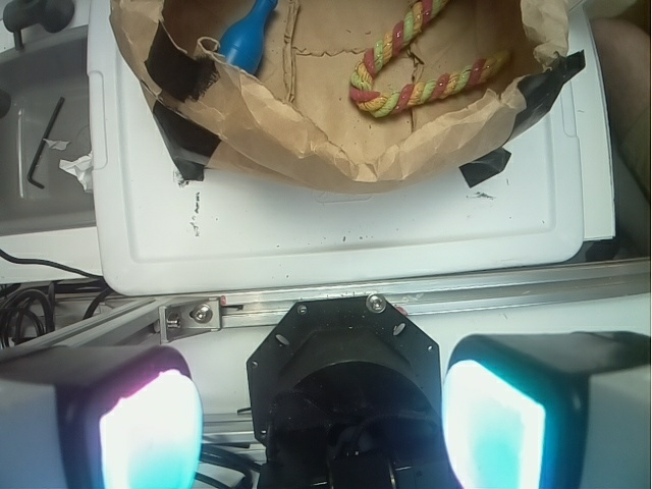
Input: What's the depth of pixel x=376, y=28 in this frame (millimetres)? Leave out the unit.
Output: 250
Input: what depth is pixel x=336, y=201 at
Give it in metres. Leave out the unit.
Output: 0.271
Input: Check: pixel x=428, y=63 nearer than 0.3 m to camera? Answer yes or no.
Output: Yes.
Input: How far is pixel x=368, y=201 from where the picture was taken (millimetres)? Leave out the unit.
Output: 271
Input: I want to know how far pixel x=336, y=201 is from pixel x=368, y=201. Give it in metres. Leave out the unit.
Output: 0.025
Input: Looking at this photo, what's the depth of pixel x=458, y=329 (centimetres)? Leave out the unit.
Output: 27.2
